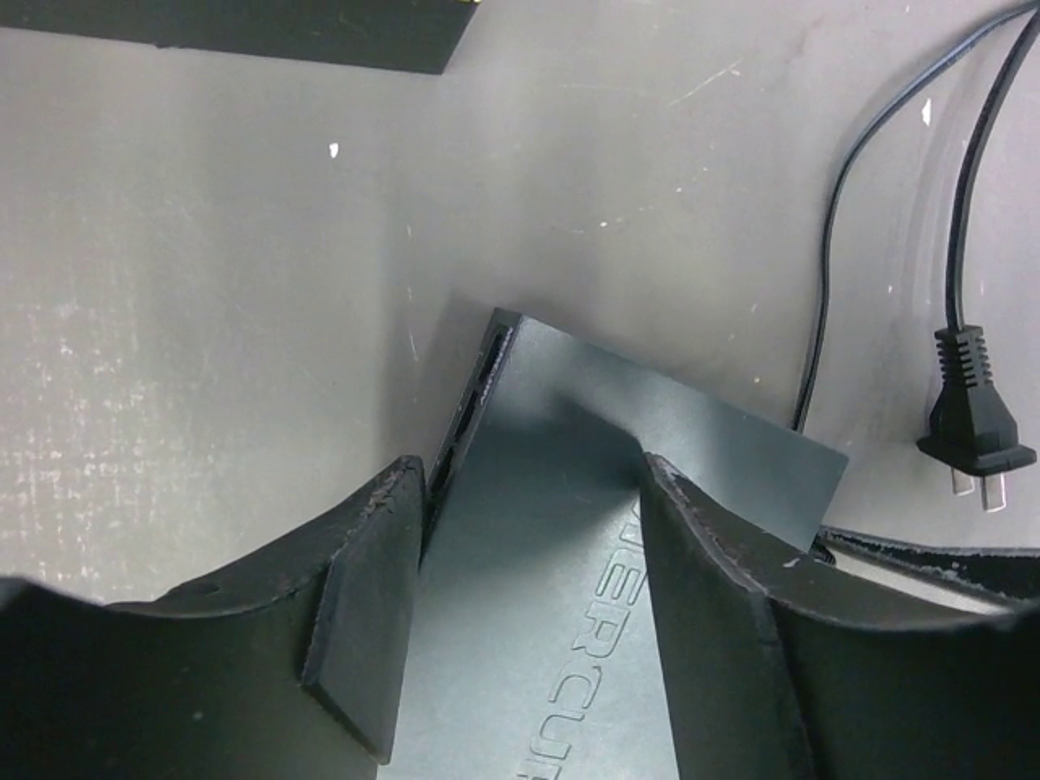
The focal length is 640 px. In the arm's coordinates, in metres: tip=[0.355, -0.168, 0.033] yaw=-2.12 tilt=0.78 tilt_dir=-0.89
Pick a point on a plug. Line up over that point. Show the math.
Plug: pixel (972, 431)
Going straight down, the gripper lands at: (532, 472)
Offset right in the picture: about 0.132 m
Offset up in the picture: about 0.002 m
Picture right, in the arm's axes = (cos(yaw), sin(yaw)) = (cos(-2.12), sin(-2.12)) = (-0.522, -0.853)
Picture up, in the arm's axes = (-sin(yaw), cos(yaw)) = (0.853, -0.522)
Move = offset right * picture right + offset up * picture up = 0.132 * (-0.522, -0.853) + 0.002 * (0.853, -0.522) = (-0.067, -0.114) m
Target = tip + move = (0.355, -0.168) + (-0.067, -0.114) = (0.288, -0.282) m
Distance to move = sqrt((-0.067)^2 + (-0.114)^2) = 0.132 m
Lined up before moving (within 0.02 m)? 0.132 >= 0.02, so no
